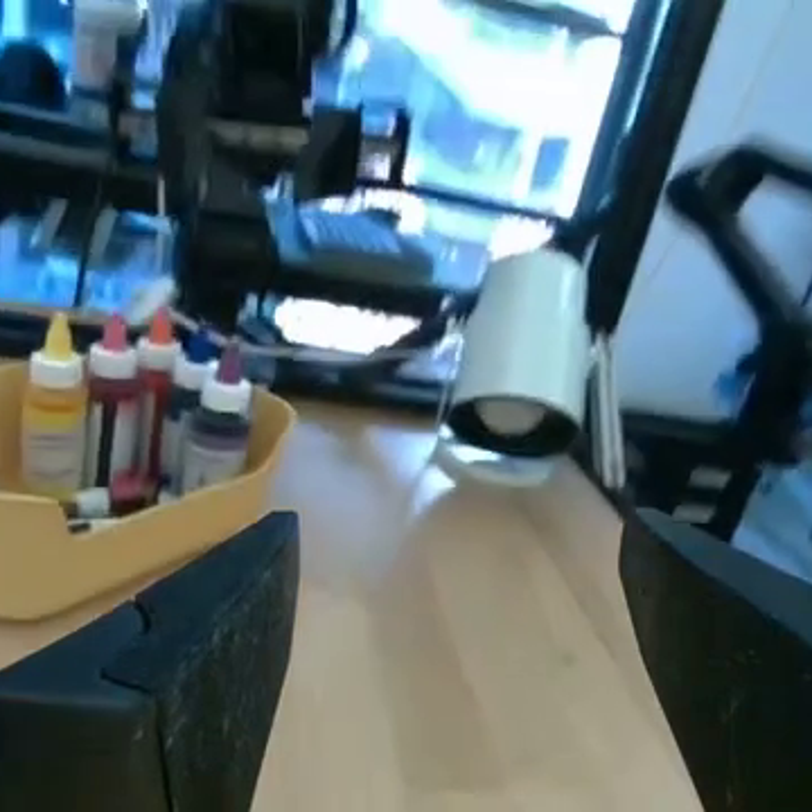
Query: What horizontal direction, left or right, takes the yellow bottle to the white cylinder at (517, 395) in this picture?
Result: Right
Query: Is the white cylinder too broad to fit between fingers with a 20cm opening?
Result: No
